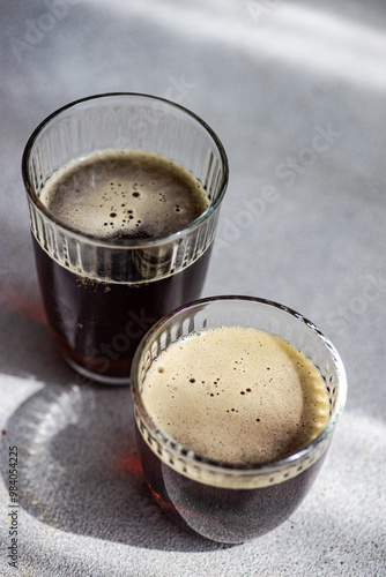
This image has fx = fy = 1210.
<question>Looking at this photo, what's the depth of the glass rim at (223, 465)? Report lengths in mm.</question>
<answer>428mm from the camera.</answer>
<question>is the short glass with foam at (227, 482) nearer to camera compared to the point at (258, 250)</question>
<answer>Yes</answer>
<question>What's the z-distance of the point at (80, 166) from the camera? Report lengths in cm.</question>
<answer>Close to 54.0cm.</answer>
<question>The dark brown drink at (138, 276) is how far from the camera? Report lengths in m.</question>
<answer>Depth: 0.485m.</answer>
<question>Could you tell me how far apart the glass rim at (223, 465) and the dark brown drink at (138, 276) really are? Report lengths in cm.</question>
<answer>About 9.5cm.</answer>
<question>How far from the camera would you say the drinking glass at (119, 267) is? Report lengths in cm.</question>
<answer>48.1cm, roughly.</answer>
